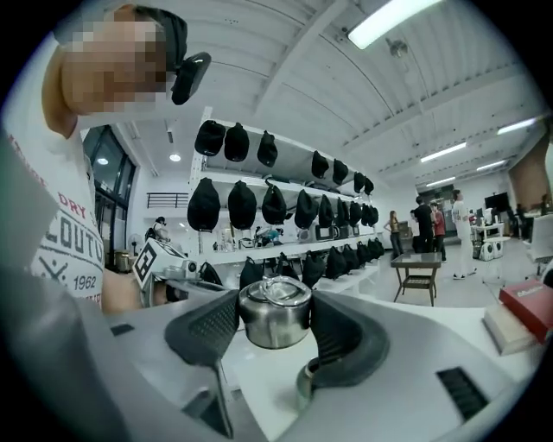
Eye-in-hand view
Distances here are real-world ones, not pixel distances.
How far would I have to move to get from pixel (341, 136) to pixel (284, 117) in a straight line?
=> 47.5 in
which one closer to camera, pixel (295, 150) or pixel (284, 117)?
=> pixel (295, 150)
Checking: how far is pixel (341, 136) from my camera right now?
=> 82.5 in
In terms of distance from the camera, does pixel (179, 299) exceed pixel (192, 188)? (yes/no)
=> no
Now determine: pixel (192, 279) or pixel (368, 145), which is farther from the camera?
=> pixel (368, 145)
